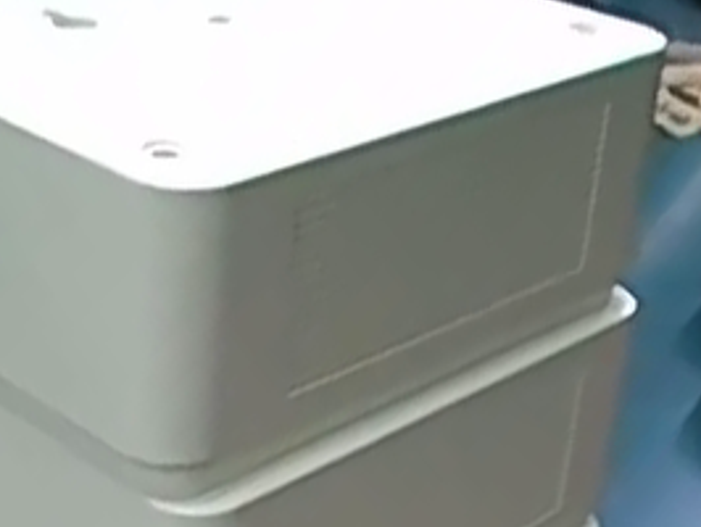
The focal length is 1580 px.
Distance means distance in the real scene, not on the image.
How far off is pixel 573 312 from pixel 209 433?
110 mm

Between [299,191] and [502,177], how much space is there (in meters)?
0.062

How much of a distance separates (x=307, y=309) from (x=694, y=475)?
0.545m

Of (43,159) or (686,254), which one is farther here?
(686,254)

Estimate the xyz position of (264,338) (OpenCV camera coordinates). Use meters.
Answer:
(-0.014, 0.012, 0.258)

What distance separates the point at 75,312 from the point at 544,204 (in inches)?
4.17

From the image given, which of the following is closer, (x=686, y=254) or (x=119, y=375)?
(x=119, y=375)

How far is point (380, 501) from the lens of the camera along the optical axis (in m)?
0.311

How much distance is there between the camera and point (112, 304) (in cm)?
25.2

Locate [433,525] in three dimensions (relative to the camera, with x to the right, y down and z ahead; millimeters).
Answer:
(17, 54, 328)

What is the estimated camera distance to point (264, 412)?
26.1 centimetres

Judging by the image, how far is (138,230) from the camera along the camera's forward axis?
0.806 ft

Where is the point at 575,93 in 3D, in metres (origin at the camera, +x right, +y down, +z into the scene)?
(0.042, -0.031, 0.306)

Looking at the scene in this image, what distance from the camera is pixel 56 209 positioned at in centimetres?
25.6

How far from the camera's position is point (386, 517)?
0.315 meters

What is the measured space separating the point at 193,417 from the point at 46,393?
0.101 feet

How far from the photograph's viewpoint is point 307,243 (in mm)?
258

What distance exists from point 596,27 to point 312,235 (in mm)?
99

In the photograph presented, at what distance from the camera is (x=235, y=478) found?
10.20 inches

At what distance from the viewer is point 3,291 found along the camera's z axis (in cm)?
26.8
